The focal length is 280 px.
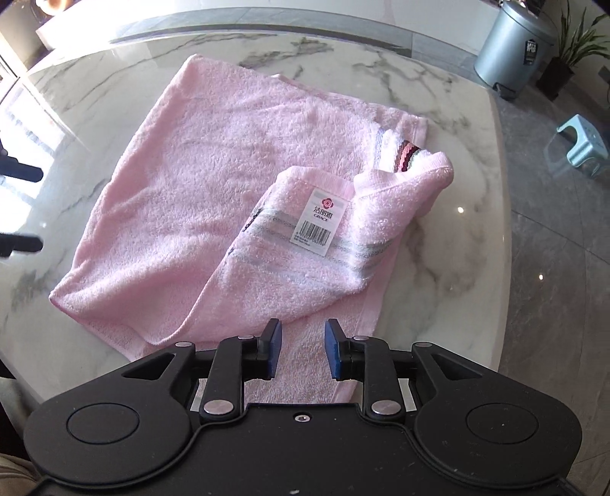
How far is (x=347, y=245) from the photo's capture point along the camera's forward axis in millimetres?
225

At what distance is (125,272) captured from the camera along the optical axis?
231mm

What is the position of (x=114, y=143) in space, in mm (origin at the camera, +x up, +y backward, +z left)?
(141, -280, 228)

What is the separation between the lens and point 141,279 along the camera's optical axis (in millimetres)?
232

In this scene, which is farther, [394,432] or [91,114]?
[91,114]

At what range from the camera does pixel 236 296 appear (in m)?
0.225

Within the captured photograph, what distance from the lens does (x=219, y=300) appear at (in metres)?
0.225

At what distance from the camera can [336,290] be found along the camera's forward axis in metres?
0.224

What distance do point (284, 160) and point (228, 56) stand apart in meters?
0.196

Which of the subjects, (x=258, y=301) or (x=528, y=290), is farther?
(x=528, y=290)

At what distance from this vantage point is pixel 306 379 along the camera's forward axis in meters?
0.217

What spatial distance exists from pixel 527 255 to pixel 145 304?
2.878ft

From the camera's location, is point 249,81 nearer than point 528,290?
Yes

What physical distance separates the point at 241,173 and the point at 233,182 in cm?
1.1

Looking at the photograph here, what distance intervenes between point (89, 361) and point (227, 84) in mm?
325

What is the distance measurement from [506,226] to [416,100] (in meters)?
0.171

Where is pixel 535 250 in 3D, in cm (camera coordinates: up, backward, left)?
(3.3, -66.8, -66.0)

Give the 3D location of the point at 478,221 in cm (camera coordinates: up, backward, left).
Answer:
(3.9, -25.2, -16.7)

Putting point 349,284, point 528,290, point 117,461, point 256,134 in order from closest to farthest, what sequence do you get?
point 117,461
point 349,284
point 256,134
point 528,290

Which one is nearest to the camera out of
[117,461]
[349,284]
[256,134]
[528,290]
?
[117,461]

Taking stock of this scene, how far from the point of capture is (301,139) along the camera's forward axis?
10.44 inches

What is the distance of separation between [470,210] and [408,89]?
161 millimetres

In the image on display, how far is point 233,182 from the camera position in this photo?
25.6 cm
